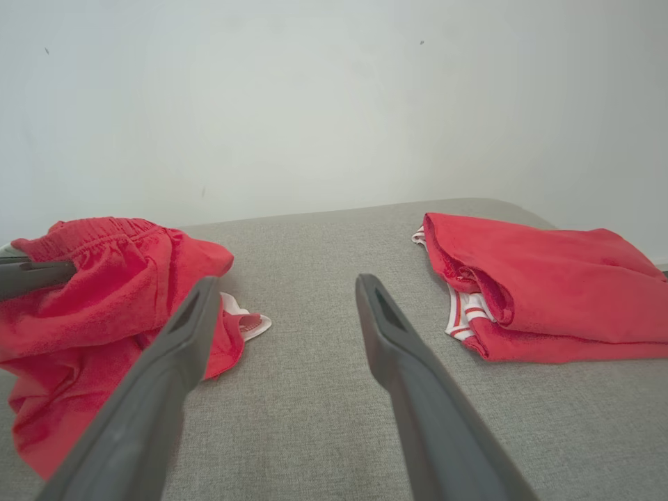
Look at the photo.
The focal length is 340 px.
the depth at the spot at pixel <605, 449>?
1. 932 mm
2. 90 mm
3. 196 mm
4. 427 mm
3
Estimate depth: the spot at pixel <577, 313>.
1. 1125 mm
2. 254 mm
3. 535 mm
2
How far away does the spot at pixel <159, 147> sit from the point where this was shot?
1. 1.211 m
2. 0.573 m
2
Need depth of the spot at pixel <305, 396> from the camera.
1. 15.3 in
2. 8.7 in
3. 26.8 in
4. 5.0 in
2
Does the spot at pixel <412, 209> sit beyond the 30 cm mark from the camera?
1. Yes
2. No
1
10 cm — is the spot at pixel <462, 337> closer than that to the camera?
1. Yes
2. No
2
